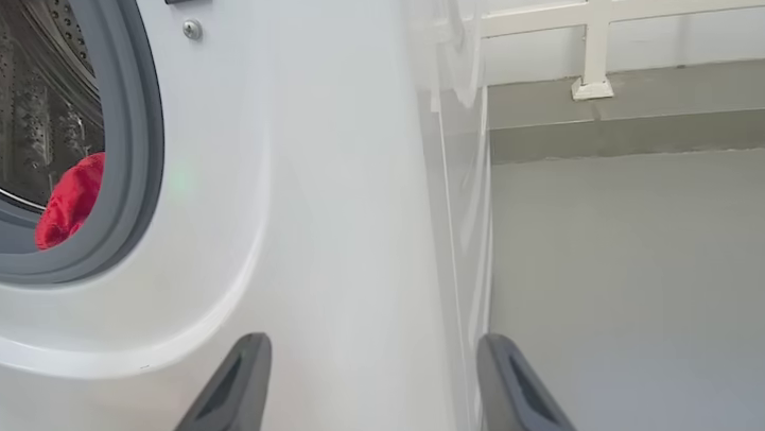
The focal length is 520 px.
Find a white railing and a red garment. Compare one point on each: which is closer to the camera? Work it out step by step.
White railing: pixel (600, 9), depth: about 79.2 cm
Red garment: pixel (72, 200), depth: about 33.4 cm
Depths: 33.4 < 79.2
Closer to the camera: red garment
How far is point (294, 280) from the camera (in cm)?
27.1
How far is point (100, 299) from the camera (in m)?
0.35
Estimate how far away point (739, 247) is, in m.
0.65
